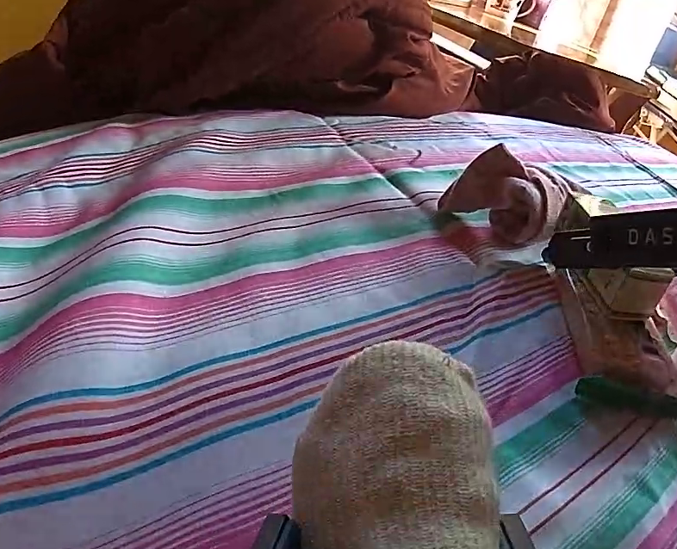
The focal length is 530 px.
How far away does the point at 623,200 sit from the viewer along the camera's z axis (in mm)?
409

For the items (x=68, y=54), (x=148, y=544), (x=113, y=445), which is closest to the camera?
(x=148, y=544)

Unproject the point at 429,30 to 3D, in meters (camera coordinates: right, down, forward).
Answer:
(0.068, -0.203, 0.397)

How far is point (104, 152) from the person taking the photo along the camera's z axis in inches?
11.47

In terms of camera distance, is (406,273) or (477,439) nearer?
(477,439)

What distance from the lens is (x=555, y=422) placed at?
0.188 meters

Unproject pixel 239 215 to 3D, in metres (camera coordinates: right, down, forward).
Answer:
(-0.050, -0.031, 0.264)

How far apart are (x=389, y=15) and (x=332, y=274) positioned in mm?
232

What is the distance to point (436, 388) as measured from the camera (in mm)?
111

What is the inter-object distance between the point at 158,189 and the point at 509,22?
4.009 ft

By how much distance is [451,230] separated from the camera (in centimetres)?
29.2

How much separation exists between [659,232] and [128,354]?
18.6 cm

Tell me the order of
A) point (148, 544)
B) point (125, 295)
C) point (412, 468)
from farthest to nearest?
point (125, 295)
point (148, 544)
point (412, 468)

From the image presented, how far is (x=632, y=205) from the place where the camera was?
1.340 feet

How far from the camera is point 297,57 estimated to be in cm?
33.9

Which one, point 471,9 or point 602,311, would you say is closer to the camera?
point 602,311

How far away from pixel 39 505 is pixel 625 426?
219 mm

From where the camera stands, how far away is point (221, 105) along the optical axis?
363mm

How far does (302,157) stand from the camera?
32.6cm

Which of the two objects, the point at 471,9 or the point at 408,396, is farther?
the point at 471,9

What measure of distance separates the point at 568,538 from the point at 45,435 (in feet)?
0.557

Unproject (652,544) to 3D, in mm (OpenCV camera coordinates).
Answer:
(111, 91, 145)
